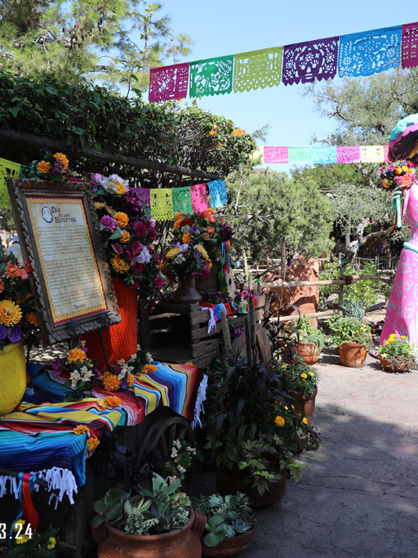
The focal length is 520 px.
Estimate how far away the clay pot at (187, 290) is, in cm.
377.3
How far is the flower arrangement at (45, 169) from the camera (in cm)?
289.5
